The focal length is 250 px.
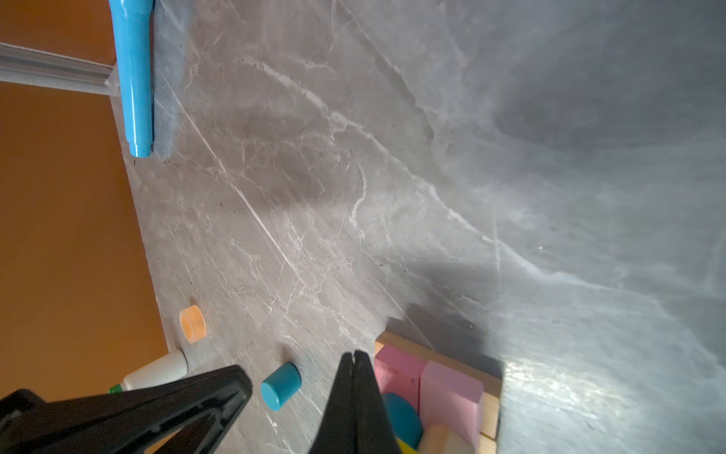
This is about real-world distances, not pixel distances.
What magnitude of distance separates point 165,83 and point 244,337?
1.070 ft

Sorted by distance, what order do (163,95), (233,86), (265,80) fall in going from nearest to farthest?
(265,80)
(233,86)
(163,95)

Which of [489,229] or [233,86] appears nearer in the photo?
[489,229]

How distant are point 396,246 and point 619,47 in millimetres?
128

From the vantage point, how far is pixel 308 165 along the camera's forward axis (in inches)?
7.98

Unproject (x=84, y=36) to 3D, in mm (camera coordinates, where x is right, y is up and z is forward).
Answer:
(-447, 284, 420)

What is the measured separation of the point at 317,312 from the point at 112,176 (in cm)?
56.0

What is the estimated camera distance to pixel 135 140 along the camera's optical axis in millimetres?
372

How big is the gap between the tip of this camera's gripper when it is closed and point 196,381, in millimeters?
71

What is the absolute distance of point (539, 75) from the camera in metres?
0.11

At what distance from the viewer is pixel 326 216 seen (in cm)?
20.0

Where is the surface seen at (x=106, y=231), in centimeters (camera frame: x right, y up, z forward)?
(-49.2, -2.2, 50.4)

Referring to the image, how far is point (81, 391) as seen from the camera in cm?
48.3

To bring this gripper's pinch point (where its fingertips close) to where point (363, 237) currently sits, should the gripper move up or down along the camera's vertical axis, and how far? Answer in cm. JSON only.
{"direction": "up", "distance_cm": 3.9}

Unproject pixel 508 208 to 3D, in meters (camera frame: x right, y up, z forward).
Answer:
(0.076, 0.006, 0.125)

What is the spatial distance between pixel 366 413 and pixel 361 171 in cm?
13.3

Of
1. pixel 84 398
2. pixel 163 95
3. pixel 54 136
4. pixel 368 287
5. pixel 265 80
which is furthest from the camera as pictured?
pixel 54 136

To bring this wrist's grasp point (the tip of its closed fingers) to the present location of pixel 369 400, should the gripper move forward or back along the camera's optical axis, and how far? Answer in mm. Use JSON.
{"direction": "back", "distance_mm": 25}

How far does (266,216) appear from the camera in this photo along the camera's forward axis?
248 mm

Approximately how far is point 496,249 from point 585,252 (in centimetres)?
3.4

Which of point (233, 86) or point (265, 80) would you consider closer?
point (265, 80)

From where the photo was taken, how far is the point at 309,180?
20.5 centimetres

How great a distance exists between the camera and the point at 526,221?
0.12m

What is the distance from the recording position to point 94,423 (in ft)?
0.31

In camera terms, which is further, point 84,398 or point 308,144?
point 308,144

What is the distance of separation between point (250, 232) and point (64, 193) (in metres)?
0.47

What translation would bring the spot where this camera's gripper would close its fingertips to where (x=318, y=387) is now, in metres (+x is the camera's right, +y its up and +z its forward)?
(-0.034, -0.101, 0.152)
